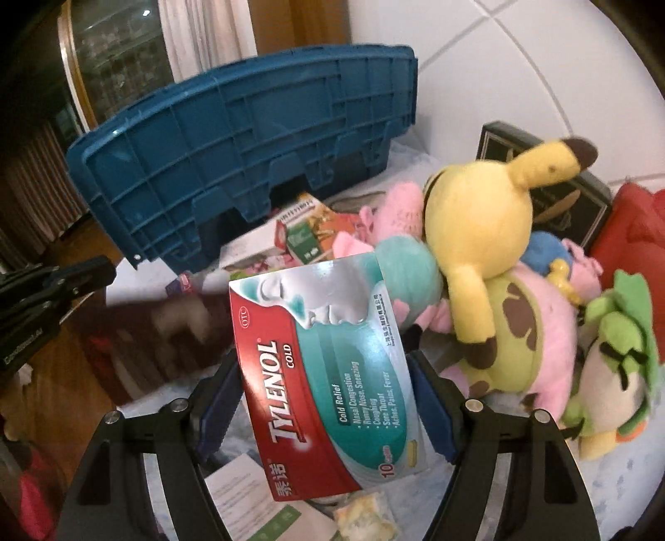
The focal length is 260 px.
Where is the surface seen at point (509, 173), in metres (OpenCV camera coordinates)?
(0.168, -0.102, 0.176)

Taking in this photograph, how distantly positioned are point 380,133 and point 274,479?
19.00 inches

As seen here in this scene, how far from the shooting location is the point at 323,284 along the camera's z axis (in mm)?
108

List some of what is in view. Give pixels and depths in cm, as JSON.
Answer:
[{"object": "Tylenol Cold box", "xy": [328, 375], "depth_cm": 9.5}]

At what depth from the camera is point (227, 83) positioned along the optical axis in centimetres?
20.9

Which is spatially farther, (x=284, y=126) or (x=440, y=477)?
(x=284, y=126)

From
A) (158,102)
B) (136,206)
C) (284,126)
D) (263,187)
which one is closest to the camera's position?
(158,102)

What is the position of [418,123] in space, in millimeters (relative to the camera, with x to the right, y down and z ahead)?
(254, -449, 582)

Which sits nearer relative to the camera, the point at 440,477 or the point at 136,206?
the point at 440,477

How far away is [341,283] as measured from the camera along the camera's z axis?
0.355ft

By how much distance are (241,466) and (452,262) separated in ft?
0.977

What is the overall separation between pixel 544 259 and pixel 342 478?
375mm

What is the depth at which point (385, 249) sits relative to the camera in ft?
0.961

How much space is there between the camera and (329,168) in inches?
15.08

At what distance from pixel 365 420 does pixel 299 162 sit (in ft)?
1.122

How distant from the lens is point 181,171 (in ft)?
0.817

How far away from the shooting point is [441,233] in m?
0.233

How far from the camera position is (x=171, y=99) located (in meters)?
0.185
